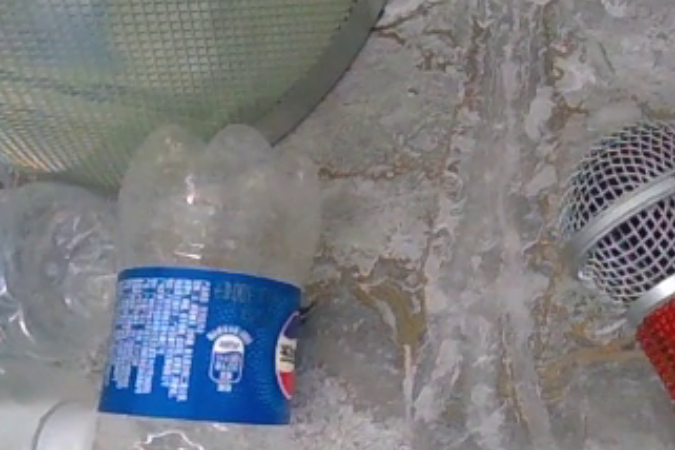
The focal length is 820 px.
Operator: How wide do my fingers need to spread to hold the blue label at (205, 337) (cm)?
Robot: about 5.1 cm
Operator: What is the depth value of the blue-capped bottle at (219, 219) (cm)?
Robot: about 23.3 cm
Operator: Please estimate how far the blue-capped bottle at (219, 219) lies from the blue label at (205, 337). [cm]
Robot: about 3.3 cm
